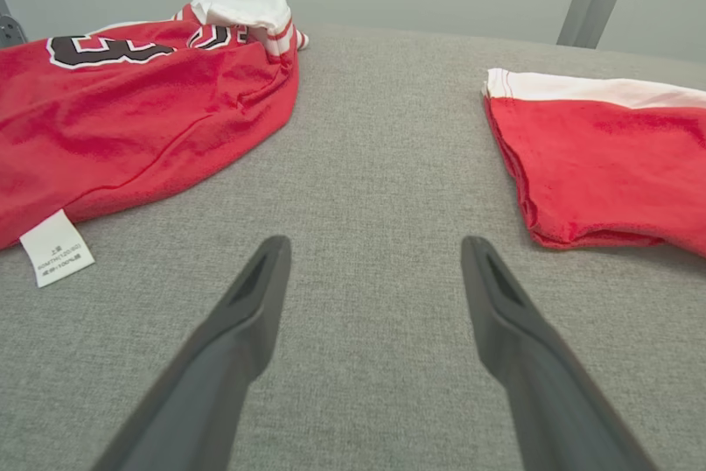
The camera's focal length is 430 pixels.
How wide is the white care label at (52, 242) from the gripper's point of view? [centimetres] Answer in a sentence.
Width-wise, the white care label at (52, 242) comes in at 2.7 cm.

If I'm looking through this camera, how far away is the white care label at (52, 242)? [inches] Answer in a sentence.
From the lens, the white care label at (52, 242) is about 8.1 in away.

